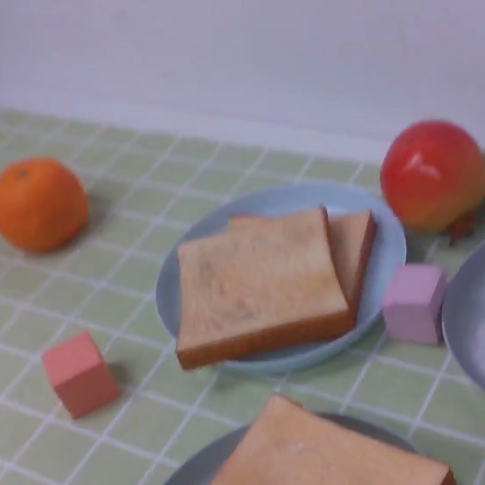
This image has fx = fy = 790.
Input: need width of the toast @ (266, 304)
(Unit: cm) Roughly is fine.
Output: 11 cm
